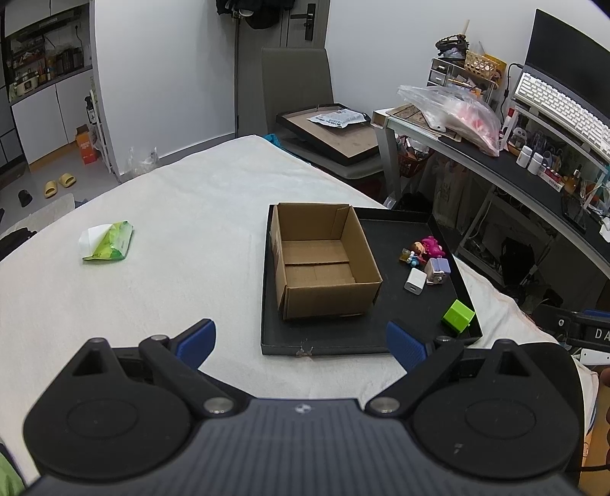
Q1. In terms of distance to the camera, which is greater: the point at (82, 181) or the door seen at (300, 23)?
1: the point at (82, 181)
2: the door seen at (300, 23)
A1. 1

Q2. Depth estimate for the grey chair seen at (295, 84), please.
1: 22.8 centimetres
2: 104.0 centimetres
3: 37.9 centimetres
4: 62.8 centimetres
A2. 2

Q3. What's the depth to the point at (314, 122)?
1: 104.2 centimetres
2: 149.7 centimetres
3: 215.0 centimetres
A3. 1

